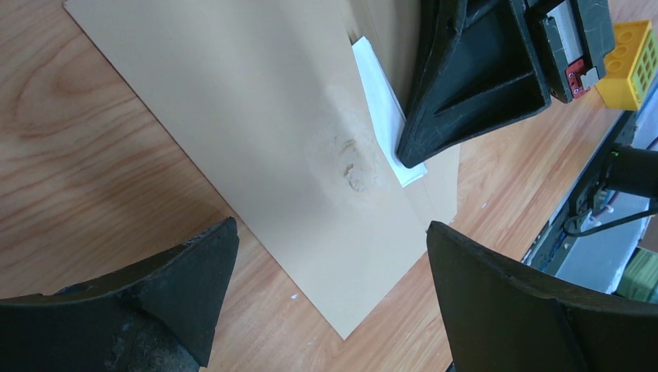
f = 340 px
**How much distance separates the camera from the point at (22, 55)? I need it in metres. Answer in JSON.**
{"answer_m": 0.098}

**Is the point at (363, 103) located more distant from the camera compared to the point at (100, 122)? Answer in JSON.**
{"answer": true}

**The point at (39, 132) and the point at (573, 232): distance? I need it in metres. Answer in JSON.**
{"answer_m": 0.571}

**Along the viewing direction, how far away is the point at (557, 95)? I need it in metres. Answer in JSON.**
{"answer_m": 0.160}

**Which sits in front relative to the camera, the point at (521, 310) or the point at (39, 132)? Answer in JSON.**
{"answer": "point at (521, 310)"}

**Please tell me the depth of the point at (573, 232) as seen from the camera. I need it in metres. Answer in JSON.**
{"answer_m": 0.470}

